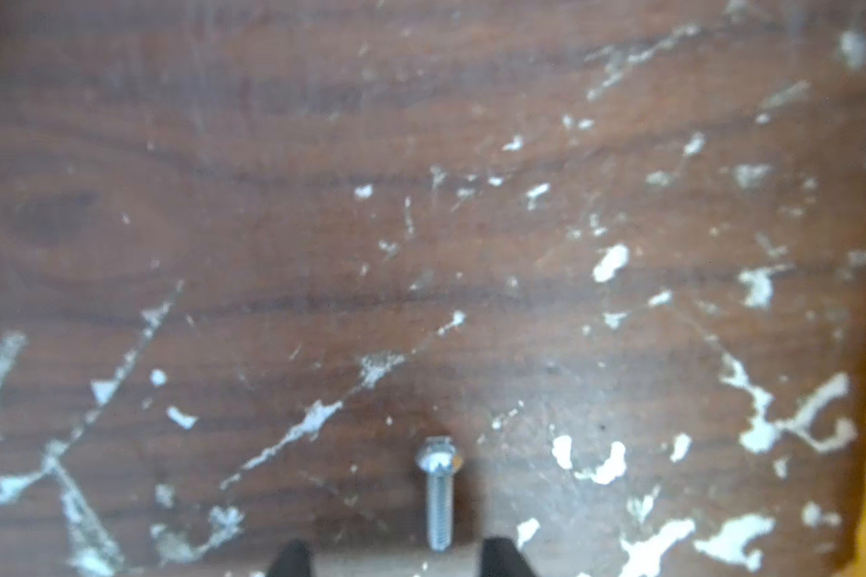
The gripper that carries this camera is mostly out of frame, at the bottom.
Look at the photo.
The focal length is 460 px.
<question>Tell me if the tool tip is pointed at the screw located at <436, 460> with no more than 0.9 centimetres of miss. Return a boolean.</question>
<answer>False</answer>
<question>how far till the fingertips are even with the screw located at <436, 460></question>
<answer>1.0 centimetres.</answer>
